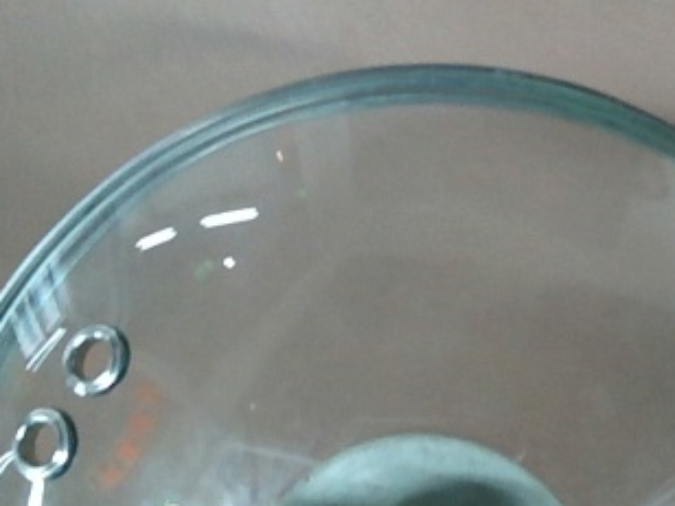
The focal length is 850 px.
- Which lies at a shorter distance from the camera: the point at <430, 86> or the point at <478, 318>?
- The point at <430, 86> is in front.
- camera to the point at <255, 502> longer than camera to the point at <112, 18>?
- No
- What distance separates the point at <292, 320> from the camera?
- Close to 352 millimetres.
- Is the point at <397, 47> more distant from the camera than 300 millimetres?
- Yes
- Taking depth into account, what's the distance between the point at <669, 441> and the point at <397, 47>?
- ~203 millimetres
- Range to the point at <669, 441>?
- Looks like 340 millimetres.
